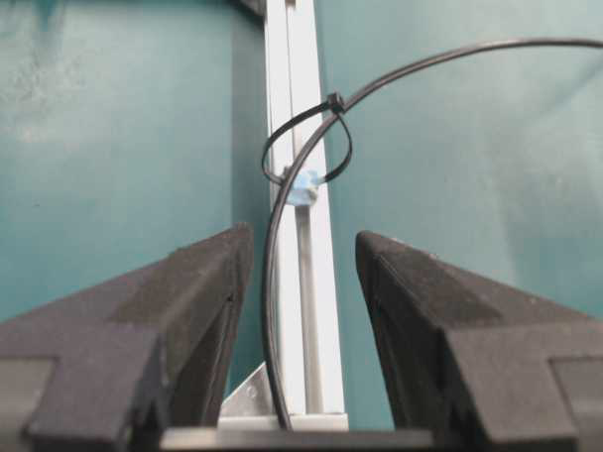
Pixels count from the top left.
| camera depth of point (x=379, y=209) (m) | 0.37 |
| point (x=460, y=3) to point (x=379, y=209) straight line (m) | 0.19 |
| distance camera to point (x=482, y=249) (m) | 0.37 |
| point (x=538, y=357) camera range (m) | 0.07 |
